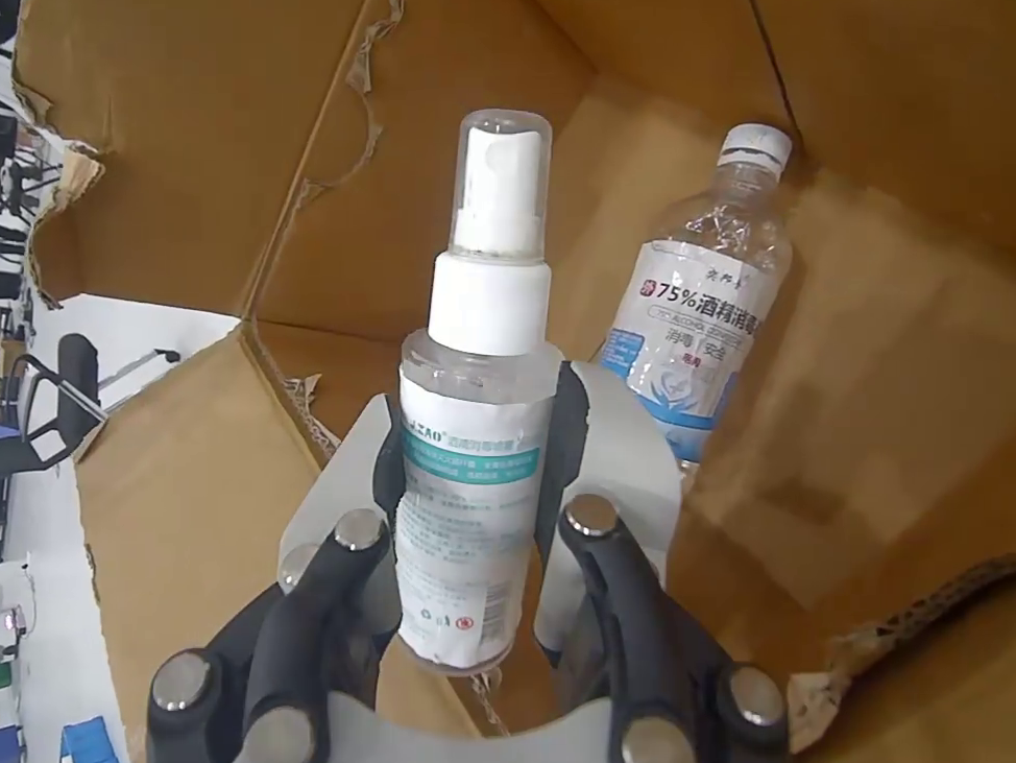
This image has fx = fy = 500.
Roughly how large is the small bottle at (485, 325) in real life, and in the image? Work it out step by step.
Real span ≈ 13.8 cm
Edge pixels: (433, 666), (519, 111)
Apparent span = √((519 − 433)² + (666 − 111)²) = 562 px
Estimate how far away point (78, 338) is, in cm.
171.7
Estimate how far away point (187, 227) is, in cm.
23.3
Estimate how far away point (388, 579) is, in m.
0.09
